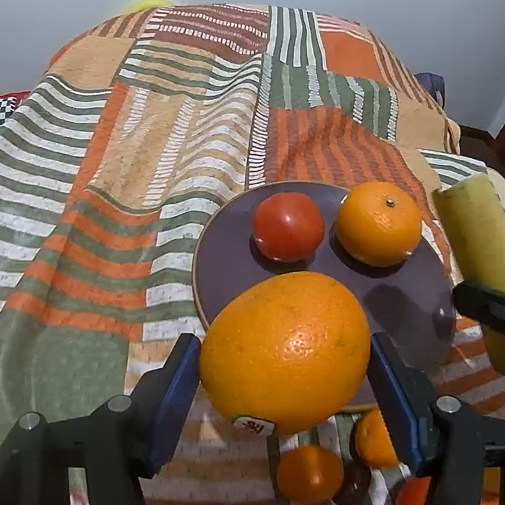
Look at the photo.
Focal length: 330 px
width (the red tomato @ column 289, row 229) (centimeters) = 5
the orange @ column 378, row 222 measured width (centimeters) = 6
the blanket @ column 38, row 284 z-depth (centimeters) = 17
